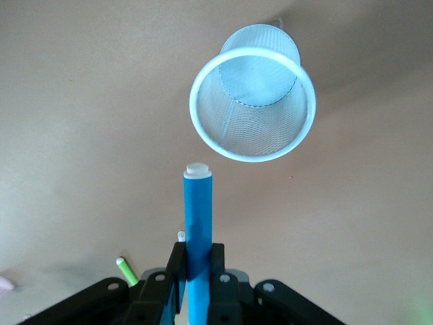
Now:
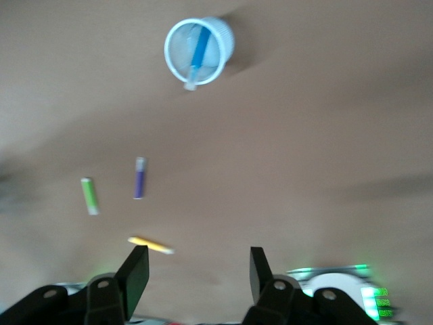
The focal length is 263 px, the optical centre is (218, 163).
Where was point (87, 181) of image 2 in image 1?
[122, 261]
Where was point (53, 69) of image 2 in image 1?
[40, 149]
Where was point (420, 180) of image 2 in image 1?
out of view
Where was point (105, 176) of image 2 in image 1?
[142, 253]
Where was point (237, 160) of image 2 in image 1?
[320, 220]
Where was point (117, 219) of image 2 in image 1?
hidden
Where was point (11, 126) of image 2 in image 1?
[19, 217]
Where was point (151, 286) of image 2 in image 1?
out of view
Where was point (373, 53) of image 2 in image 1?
out of view
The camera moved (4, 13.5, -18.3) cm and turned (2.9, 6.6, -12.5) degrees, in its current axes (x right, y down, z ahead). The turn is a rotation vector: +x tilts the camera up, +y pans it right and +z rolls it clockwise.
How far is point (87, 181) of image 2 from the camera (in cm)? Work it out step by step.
Same point in image 1: (122, 261)
Lens distortion: small
Corrected for the turn = (122, 261) rotated by (-2.9, -6.6, 12.5) degrees = (62, 254)
Disparity in y = 254 - 181 = 73 px
Pixels from centre = 254 - 163 = 91 px
Depth = (focal length * move down - pixels from centre * move ahead) / disparity = (263 * 13.5 - 91 * (-18.3)) / 73 = (3550.5 - (-1665.3)) / 73 = 5215.8 / 73 = 71.4 cm
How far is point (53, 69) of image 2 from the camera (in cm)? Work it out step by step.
Same point in image 1: (40, 149)
Lens distortion: small
Corrected for the turn = (40, 149) rotated by (-2.9, -6.6, 12.5) degrees = (0, 117)
Disparity in x = 0 - 53 = -53 px
Pixels from centre = 0 - 218 = -218 px
Depth = (focal length * move right - pixels from centre * move ahead) / disparity = (263 * 4 - (-218) * (-18.3)) / (-53) = (1052 - 3989.4) / (-53) = -2937.4 / (-53) = 55.4 cm
